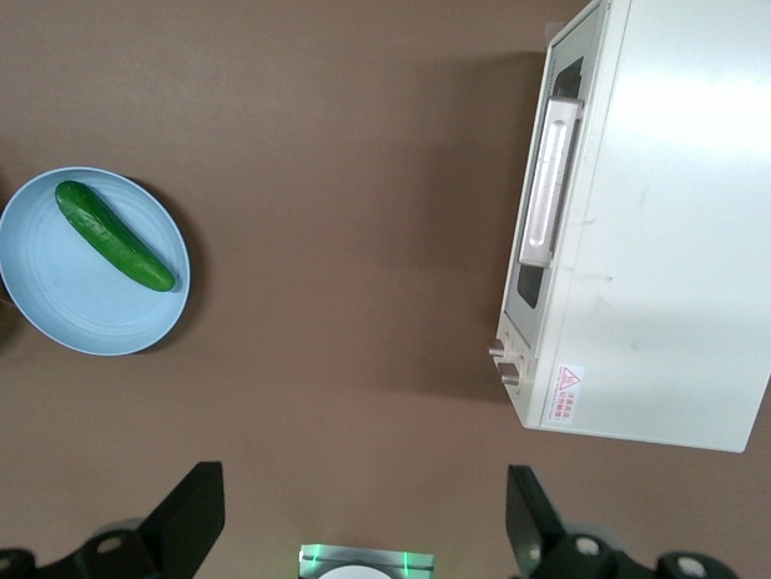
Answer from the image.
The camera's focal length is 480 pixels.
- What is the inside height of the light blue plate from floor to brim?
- 17 millimeters
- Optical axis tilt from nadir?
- 14°
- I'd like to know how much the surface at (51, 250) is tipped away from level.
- 2°
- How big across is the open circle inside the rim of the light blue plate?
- 212 millimeters
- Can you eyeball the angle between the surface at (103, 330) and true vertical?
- 69°
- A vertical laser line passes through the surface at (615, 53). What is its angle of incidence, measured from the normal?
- 13°
